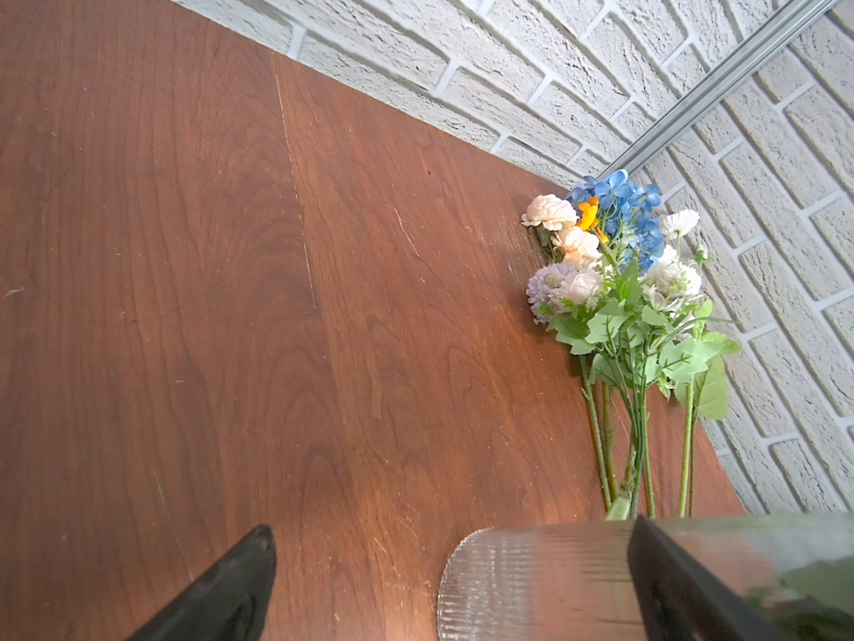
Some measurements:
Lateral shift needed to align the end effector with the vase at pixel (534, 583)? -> right: 40 mm
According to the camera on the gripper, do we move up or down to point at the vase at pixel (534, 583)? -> down
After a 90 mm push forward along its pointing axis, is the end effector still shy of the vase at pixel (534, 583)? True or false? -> false
